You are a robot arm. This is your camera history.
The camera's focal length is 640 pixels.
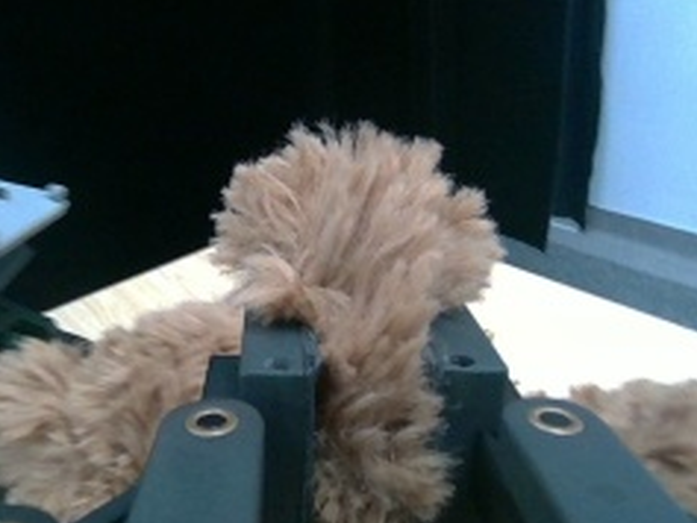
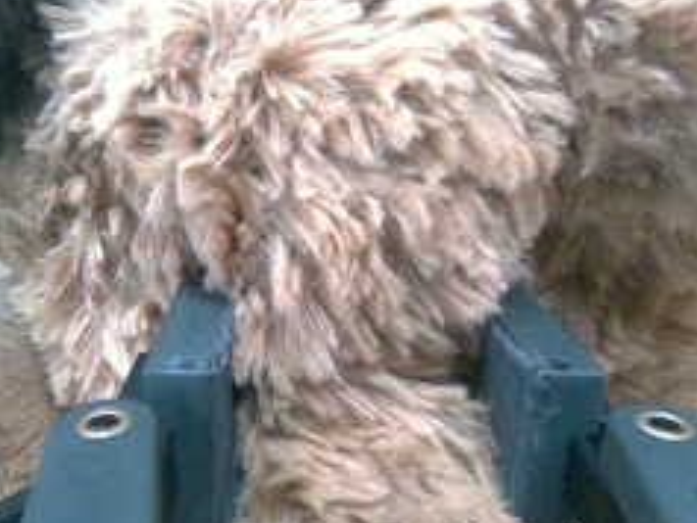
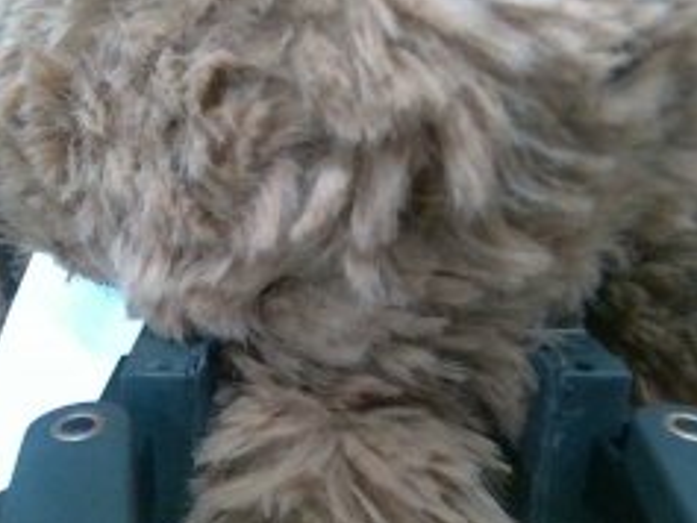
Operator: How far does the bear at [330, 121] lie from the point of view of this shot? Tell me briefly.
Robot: 0.07 m, roughly.
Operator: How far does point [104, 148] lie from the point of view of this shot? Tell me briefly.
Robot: Roughly 0.07 m.
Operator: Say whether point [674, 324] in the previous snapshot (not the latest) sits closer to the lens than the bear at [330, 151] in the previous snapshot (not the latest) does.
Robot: No
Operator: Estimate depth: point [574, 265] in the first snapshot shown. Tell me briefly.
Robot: Looks like 1.85 m.
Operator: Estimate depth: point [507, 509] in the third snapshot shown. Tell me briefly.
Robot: Approximately 0.08 m.
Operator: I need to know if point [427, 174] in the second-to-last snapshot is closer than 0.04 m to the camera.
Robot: No
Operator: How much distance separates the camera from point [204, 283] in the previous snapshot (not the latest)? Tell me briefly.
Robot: Estimated at 0.09 m.
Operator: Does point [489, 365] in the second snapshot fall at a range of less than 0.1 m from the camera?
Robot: Yes
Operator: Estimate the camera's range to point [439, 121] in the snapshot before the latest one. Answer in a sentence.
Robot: That's 0.08 m.
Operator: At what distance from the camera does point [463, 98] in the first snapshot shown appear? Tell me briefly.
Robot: 1.56 m, roughly.
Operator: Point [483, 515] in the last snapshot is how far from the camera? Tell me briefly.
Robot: Maybe 0.07 m.
